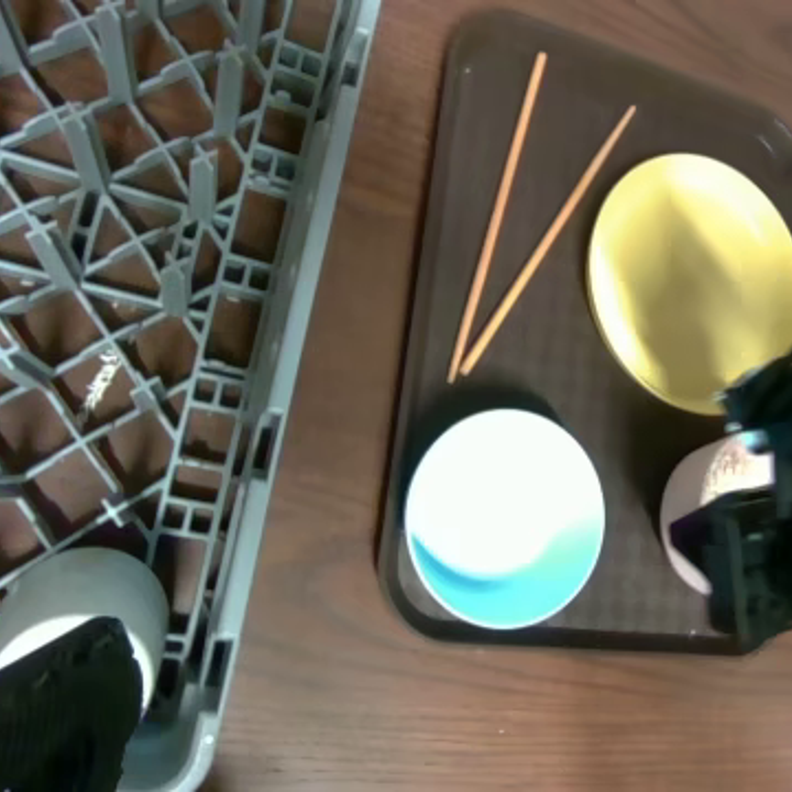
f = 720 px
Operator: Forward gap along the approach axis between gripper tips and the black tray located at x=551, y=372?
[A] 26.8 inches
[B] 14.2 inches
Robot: B
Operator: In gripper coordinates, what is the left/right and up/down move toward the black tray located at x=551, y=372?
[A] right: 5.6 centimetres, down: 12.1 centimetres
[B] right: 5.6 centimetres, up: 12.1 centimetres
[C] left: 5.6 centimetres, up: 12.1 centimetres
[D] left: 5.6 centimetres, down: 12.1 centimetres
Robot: A
